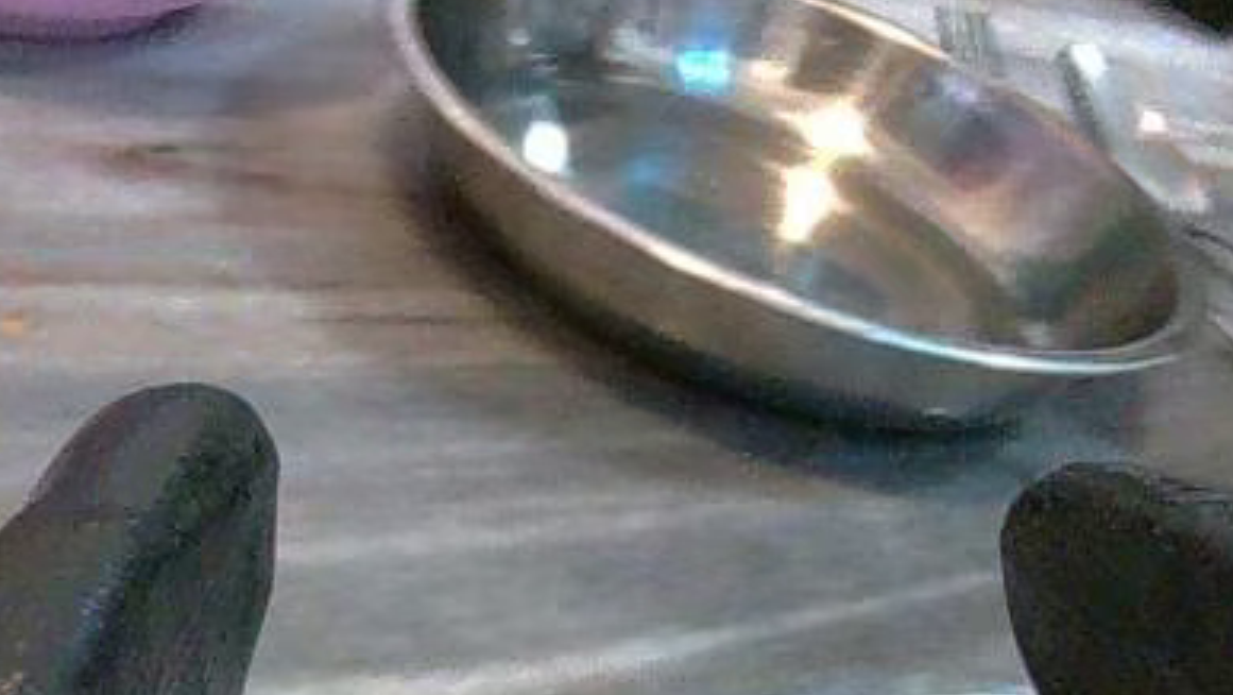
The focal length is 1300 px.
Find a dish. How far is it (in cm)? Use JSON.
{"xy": [814, 176], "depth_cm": 26.8}
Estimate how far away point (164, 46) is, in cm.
23.8
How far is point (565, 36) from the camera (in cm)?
26.4
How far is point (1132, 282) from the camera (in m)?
0.25
